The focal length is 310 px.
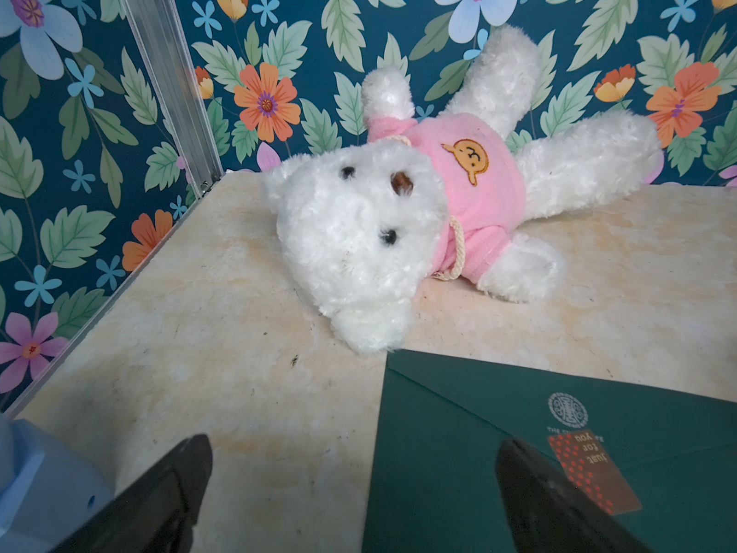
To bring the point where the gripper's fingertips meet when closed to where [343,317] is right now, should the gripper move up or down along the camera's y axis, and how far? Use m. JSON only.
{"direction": "up", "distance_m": 0.025}

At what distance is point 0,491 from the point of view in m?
0.10

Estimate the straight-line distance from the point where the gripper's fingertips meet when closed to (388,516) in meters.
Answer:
0.08

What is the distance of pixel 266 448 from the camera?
0.570 feet

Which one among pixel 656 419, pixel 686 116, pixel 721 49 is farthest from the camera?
pixel 686 116

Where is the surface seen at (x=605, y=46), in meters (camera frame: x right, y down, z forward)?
(0.257, -0.234, 0.345)

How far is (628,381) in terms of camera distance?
0.20 meters

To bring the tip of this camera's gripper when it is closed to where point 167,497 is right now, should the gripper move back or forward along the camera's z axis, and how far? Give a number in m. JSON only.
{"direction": "back", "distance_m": 0.025}

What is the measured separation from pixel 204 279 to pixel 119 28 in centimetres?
29.5

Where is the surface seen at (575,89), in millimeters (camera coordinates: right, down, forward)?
(242, -205, 370)

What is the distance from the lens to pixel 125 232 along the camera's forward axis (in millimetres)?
360

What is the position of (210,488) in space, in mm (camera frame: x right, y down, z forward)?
(-83, 105, 160)

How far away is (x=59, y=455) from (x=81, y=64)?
35.7 centimetres

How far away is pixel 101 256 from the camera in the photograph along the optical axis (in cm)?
33.2

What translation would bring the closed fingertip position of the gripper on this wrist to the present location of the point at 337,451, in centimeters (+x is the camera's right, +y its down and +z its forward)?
(-1.4, 4.2, 7.8)

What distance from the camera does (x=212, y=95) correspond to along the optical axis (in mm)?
417

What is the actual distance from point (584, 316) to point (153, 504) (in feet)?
0.91

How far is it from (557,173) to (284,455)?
0.28 m

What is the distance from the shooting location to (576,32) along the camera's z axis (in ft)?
1.11

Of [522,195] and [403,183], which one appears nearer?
[403,183]

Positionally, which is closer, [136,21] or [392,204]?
[392,204]

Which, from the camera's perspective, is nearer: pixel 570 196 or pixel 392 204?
pixel 392 204

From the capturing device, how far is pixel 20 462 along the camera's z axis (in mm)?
111

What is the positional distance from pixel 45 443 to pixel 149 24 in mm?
428

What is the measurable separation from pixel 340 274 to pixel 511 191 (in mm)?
159

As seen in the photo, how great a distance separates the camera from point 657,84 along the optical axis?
0.36 m

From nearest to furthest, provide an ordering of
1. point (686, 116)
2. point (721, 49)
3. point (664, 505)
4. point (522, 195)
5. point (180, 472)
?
point (180, 472), point (664, 505), point (522, 195), point (721, 49), point (686, 116)
